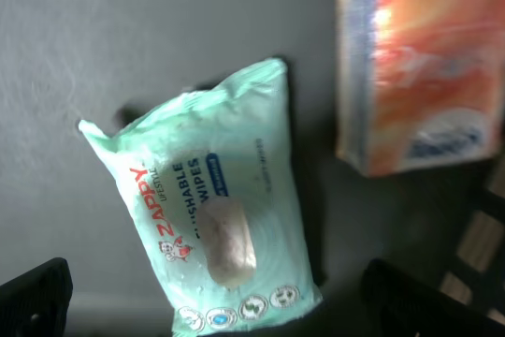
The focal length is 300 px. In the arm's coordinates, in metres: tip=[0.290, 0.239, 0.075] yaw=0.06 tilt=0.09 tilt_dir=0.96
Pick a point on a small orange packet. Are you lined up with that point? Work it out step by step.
Small orange packet: pixel (424, 74)
Spot straight below the gripper: (207, 227)
Gap right in the picture ≈ 0.075 m
Gap up in the picture ≈ 0.060 m
Picture right, in the arm's axes = (cos(yaw), sin(yaw)) = (cos(0.06), sin(0.06)) = (0.998, 0.060)
Picture up, in the arm's axes = (-sin(yaw), cos(yaw)) = (-0.060, 0.998)
Move = gap right · picture right + gap up · picture up = 0.075 · (0.998, 0.060) + 0.060 · (-0.060, 0.998) = (0.071, 0.064) m
Target = tip + move = (0.290, 0.239) + (0.071, 0.064) = (0.361, 0.303) m
Distance to move = √(0.071² + 0.064²) = 0.096 m
Lined up (within 0.02 m)? 0.096 ≥ 0.02, so no
